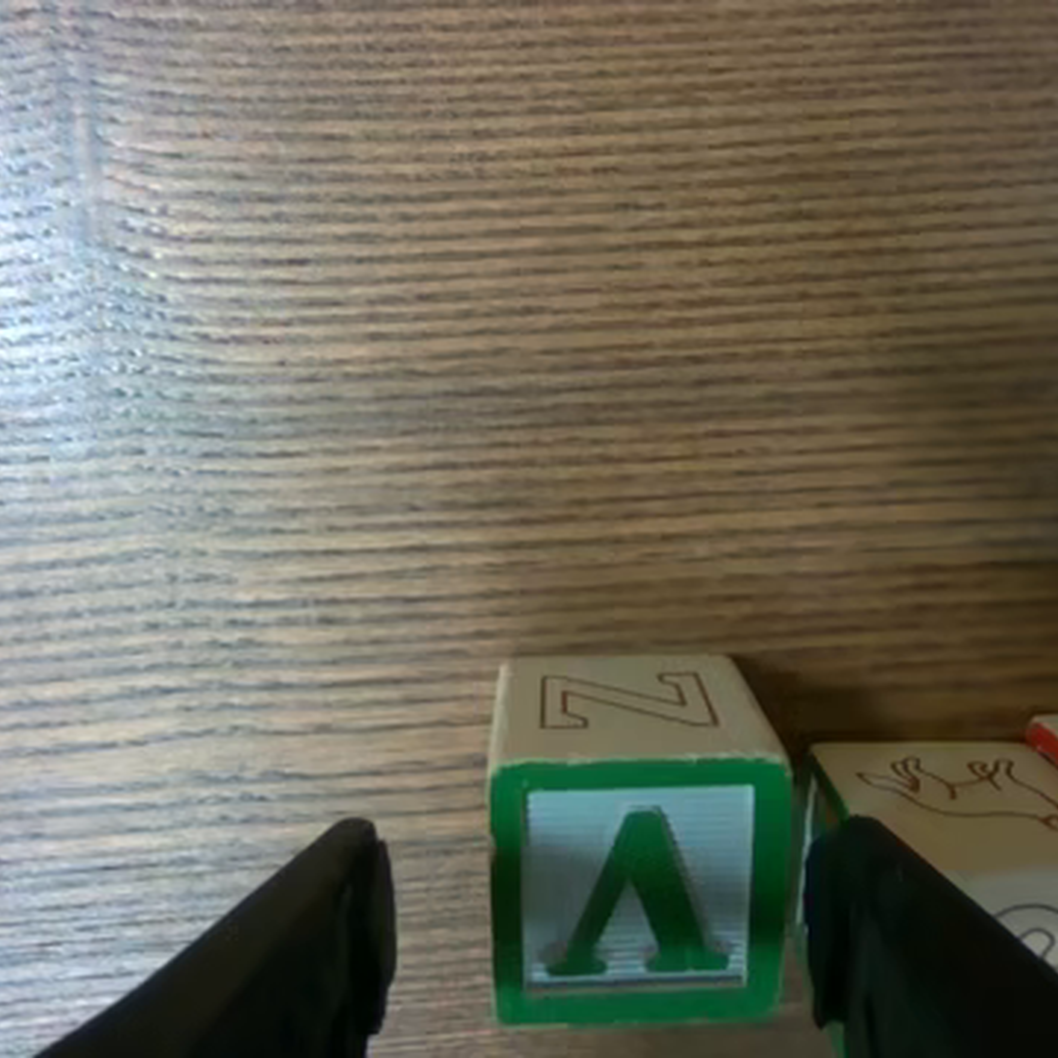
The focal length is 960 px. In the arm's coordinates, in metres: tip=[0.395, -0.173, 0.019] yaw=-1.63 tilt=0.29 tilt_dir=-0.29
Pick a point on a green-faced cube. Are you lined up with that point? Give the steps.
Green-faced cube: at (636, 753)
Going straight down, the gripper lands at: (605, 868)
Gap right in the picture ~ 0.003 m
Gap up in the picture ~ 0.013 m
Picture right, in the arm's axes = (cos(yaw), sin(yaw)) = (cos(-1.63), sin(-1.63)) = (-0.059, -0.998)
Picture up, in the arm's axes = (-sin(yaw), cos(yaw)) = (0.998, -0.059)
Move = gap right * picture right + gap up * picture up = 0.003 * (-0.059, -0.998) + 0.013 * (0.998, -0.059) = (0.013, -0.004) m
New position = tip + move = (0.395, -0.173) + (0.013, -0.004) = (0.408, -0.177) m
Distance to move = sqrt(0.013**2 + (-0.004)**2) = 0.014 m
Lined up (within 0.02 m)? 0.014 < 0.02, so yes
